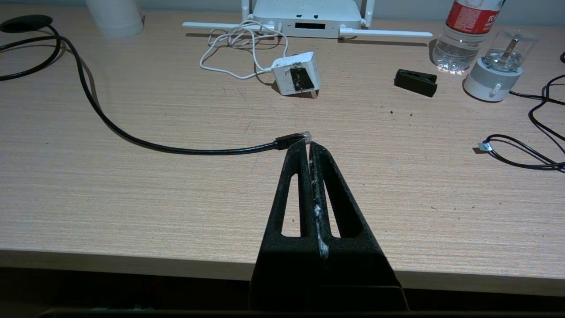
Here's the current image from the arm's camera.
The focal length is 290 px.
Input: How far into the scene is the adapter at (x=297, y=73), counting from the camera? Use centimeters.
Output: 39.3 cm
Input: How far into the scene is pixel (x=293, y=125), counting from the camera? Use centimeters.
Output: 37.3 cm
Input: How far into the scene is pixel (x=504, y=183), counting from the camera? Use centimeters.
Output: 31.7 cm
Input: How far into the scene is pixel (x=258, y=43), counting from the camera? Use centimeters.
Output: 53.7 cm
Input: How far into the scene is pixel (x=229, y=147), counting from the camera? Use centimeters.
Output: 34.1 cm
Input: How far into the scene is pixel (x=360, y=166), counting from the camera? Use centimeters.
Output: 32.7 cm
